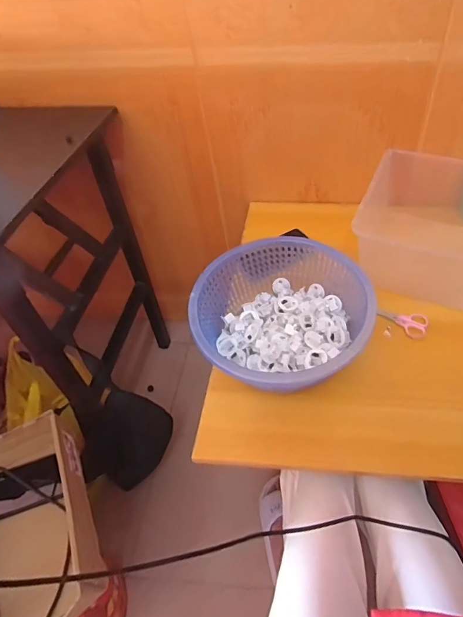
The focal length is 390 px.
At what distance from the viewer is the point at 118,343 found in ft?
3.151

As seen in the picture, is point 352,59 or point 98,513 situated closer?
point 352,59

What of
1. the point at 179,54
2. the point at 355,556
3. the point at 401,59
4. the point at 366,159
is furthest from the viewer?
the point at 366,159

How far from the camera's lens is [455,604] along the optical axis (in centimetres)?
48.8

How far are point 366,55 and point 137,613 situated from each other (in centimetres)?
119.6

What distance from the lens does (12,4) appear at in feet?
2.253

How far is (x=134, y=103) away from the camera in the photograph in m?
0.789

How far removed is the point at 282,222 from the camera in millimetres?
850

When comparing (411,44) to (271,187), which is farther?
(271,187)

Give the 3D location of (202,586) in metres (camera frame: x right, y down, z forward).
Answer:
(-0.056, 0.615, 0.969)

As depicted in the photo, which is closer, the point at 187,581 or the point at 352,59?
the point at 352,59

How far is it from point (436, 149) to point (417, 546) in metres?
0.689

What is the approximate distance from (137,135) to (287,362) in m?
0.606

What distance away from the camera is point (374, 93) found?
0.672m

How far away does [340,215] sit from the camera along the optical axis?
0.839 meters

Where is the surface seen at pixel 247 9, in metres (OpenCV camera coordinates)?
(0.027, -0.514, 0.609)

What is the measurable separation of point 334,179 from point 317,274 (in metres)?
0.269

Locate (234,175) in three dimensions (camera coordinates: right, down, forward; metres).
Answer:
(0.009, -0.314, 0.877)

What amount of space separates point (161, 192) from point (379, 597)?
863mm

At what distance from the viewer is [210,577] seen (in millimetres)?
979

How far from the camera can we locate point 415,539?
52.3 cm

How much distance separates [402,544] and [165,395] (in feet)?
2.707

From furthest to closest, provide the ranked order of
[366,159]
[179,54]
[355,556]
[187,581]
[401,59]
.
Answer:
[187,581] → [366,159] → [179,54] → [401,59] → [355,556]
